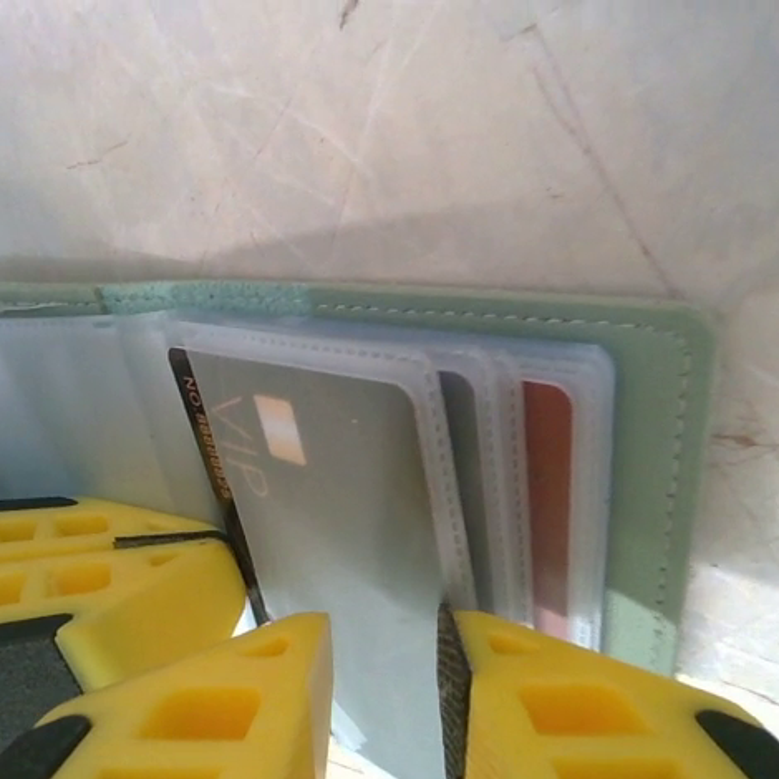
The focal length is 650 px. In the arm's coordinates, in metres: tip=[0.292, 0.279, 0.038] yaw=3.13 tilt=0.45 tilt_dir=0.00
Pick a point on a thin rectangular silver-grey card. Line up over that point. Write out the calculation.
Thin rectangular silver-grey card: at (337, 499)
Spot straight below the gripper: (422, 587)
Error right in the image ~ -0.015 m
Error up in the image ~ 0.012 m
Image right, in the arm's axes = (cos(yaw), sin(yaw)) = (cos(3.13), sin(3.13)) = (-1.000, 0.012)
Image up, in the arm's axes = (-sin(yaw), cos(yaw)) = (-0.012, -1.000)
Move = error right * image right + error up * image up = -0.015 * (-1.000, 0.012) + 0.012 * (-0.012, -1.000) = (0.015, -0.012) m
New position = tip + move = (0.292, 0.279) + (0.015, -0.012) = (0.307, 0.267) m
Distance to move = sqrt(0.015**2 + (-0.012)**2) = 0.019 m
Lined up before the move (within 0.02 m)? 0.019 < 0.02, so yes
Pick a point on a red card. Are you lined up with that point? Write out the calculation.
Red card: at (546, 499)
Spot straight below the gripper: (422, 587)
Error right in the image ~ 0.016 m
Error up in the image ~ 0.016 m
Image right, in the arm's axes = (cos(yaw), sin(yaw)) = (cos(3.13), sin(3.13)) = (-1.000, 0.012)
Image up, in the arm's axes = (-sin(yaw), cos(yaw)) = (-0.012, -1.000)
Move = error right * image right + error up * image up = 0.016 * (-1.000, 0.012) + 0.016 * (-0.012, -1.000) = (-0.016, -0.016) m
New position = tip + move = (0.292, 0.279) + (-0.016, -0.016) = (0.276, 0.263) m
Distance to move = sqrt((-0.016)**2 + (-0.016)**2) = 0.023 m
Lined up (within 0.02 m)? 0.023 >= 0.02, so no
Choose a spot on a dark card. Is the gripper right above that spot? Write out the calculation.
Dark card: at (466, 481)
Spot straight below the gripper: (422, 587)
Error right in the image ~ 0.005 m
Error up in the image ~ 0.019 m
Image right, in the arm's axes = (cos(yaw), sin(yaw)) = (cos(3.13), sin(3.13)) = (-1.000, 0.012)
Image up, in the arm's axes = (-sin(yaw), cos(yaw)) = (-0.012, -1.000)
Move = error right * image right + error up * image up = 0.005 * (-1.000, 0.012) + 0.019 * (-0.012, -1.000) = (-0.005, -0.019) m
New position = tip + move = (0.292, 0.279) + (-0.005, -0.019) = (0.287, 0.260) m
Distance to move = sqrt((-0.005)**2 + (-0.019)**2) = 0.01965 m
Lined up (within 0.02 m)? 0.01965 < 0.02, so yes
